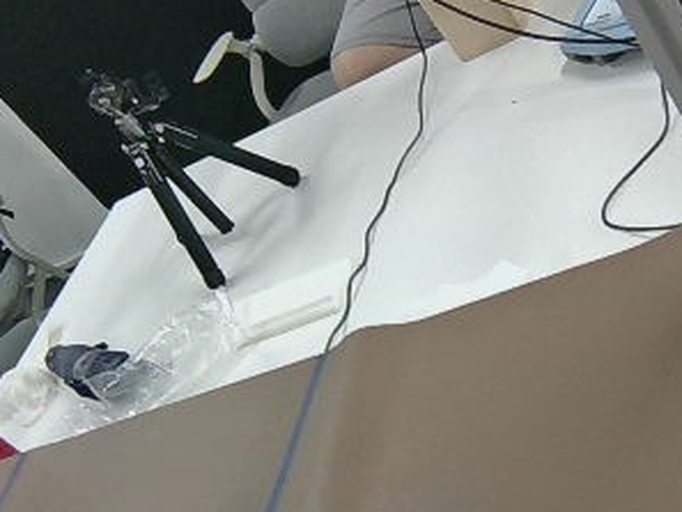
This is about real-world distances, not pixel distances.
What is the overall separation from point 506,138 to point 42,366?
28.55 inches

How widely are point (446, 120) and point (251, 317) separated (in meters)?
0.333

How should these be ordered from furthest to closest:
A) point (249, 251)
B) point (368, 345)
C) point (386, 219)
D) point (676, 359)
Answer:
point (249, 251) > point (386, 219) > point (368, 345) > point (676, 359)

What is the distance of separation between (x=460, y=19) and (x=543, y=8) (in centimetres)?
10.5

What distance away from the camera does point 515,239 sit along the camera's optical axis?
1.018 m

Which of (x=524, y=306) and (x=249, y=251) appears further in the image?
(x=249, y=251)

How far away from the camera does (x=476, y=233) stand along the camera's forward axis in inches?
42.23

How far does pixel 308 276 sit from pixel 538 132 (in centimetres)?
30.8

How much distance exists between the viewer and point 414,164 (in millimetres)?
1264

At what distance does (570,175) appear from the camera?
3.399 ft

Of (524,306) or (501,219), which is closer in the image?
(524,306)

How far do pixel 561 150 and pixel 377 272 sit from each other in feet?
0.767

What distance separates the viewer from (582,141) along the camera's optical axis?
1.064 metres

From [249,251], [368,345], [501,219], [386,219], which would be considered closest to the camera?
[368,345]

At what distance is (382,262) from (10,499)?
440 mm

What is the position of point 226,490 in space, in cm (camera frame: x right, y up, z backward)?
(-8.9, -18.3, -83.3)

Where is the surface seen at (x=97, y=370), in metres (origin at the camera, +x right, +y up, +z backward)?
(-0.284, -0.136, -1.283)

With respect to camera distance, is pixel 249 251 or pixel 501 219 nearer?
pixel 501 219

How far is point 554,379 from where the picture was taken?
679 millimetres

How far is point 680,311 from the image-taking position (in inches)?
25.47

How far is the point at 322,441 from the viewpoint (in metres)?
0.794

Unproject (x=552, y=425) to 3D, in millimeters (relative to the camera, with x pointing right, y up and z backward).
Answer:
(131, -106, -649)

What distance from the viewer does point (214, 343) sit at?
120.9cm
